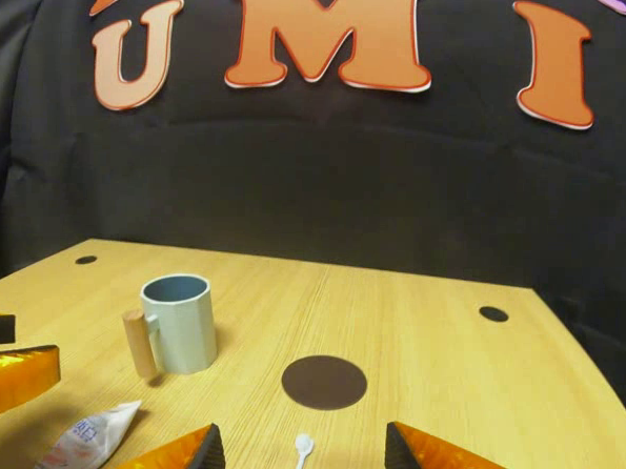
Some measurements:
what is distance between the surface at <183, 177> and the dark round coaster located at <324, 382>
A rough figure will do. Answer: They're about 0.56 m apart.
what is distance between the surface at <120, 372> and the toothpaste located at <81, 444>
A rough figure will do. Answer: They're about 0.14 m apart.
what is distance between the surface at <261, 398> and the surface at <137, 210>
A rough figure will do. Answer: They're about 0.65 m apart.
what is distance between the surface at <578, 270> and the surface at <481, 304>
A rough figure will do. Answer: They're about 0.25 m apart.
How far is the toothpaste located at <81, 444> from where the picture was taken? A rough figure will do. Answer: Looks like 0.17 m.
which is deeper the dark round coaster located at <324, 382> or the surface at <532, 321> Answer: The surface at <532, 321> is more distant.
Looking at this photo, what's the depth of the surface at <183, 177>? A rough figure will do. Answer: 0.68 m from the camera.
